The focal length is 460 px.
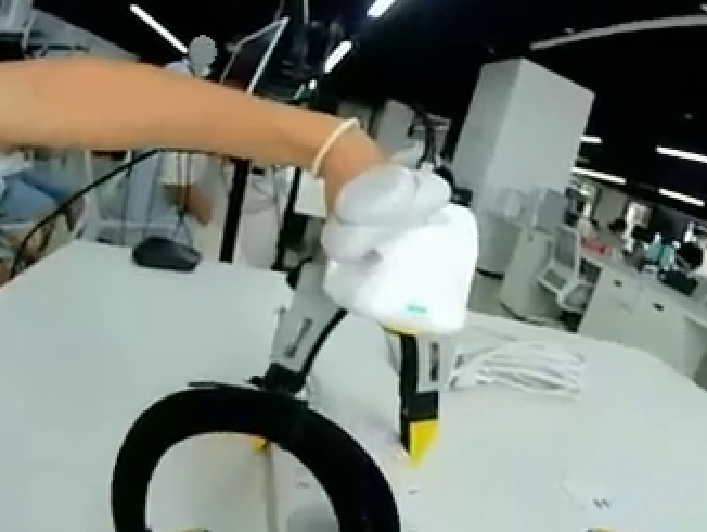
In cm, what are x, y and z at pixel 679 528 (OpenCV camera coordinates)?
(30.4, 23.5, 29.4)

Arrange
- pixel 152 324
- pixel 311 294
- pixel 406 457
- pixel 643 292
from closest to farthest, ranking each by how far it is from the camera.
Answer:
pixel 311 294, pixel 406 457, pixel 152 324, pixel 643 292

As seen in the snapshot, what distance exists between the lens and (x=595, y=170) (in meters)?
5.148

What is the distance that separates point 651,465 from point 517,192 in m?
4.302

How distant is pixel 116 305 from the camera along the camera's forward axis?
1.554 ft

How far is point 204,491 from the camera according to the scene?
251 millimetres

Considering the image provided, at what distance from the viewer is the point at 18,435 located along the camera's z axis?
237mm

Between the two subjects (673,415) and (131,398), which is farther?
(673,415)

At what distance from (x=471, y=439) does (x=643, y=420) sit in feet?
1.091

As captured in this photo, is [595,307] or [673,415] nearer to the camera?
[673,415]

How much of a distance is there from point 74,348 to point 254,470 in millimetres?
218

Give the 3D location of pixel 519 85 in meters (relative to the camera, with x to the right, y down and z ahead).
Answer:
(1.660, -1.944, 4.329)

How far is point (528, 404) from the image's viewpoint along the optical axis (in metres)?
0.492

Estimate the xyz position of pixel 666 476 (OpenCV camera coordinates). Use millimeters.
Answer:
(350, 224, 384)

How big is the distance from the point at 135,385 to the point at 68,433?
8.5cm

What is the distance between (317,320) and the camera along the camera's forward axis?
0.932 feet

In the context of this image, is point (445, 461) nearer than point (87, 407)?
No

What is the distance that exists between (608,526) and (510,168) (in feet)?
15.009

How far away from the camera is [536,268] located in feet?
11.562

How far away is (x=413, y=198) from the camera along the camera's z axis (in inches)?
9.21

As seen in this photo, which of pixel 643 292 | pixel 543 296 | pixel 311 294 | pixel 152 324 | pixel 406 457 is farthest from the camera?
pixel 543 296

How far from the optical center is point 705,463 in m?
0.431

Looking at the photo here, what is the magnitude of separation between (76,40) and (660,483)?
23.770 ft
